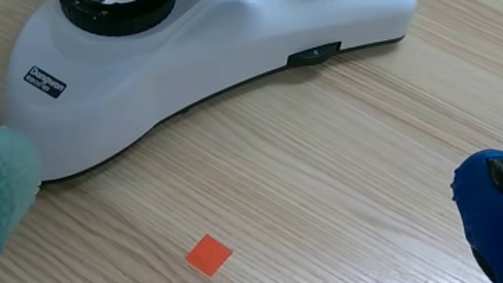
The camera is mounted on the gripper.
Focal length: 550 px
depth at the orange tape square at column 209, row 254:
12 inches.
